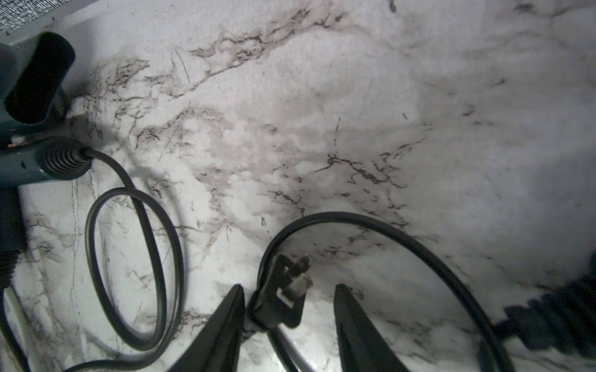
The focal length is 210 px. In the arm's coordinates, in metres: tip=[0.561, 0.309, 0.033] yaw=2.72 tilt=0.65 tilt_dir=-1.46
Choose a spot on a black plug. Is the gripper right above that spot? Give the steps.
Black plug: pixel (276, 305)
Going straight down, the gripper lands at: (291, 299)
Offset right in the picture: about -0.002 m
Offset up in the picture: about 0.002 m
Picture right, in the arm's axes = (cos(yaw), sin(yaw)) = (cos(2.72), sin(2.72)) = (-0.912, 0.409)
Picture up, in the arm's axes = (-sin(yaw), cos(yaw)) = (-0.409, -0.912)
Move = offset right * picture right + offset up * picture up = -0.002 * (-0.912, 0.409) + 0.002 * (-0.409, -0.912) = (0.001, -0.003) m
Target = tip + move = (0.561, 0.309) + (0.001, -0.003) = (0.562, 0.306) m
Distance to move = sqrt(0.001^2 + (-0.003)^2) = 0.003 m
Lined up (within 0.02 m)? 0.003 < 0.02, so yes
